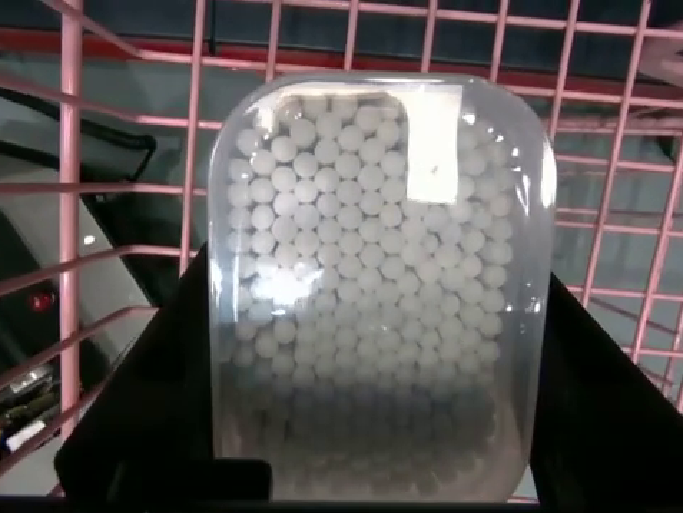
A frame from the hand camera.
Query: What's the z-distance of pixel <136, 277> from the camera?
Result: about 53.9 cm
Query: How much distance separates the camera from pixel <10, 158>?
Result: about 52.3 cm
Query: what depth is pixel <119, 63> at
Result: about 68.8 cm
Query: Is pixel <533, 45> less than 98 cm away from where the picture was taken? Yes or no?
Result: yes
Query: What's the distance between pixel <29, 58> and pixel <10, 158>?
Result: about 24.7 cm
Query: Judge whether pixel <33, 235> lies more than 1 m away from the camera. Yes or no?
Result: no
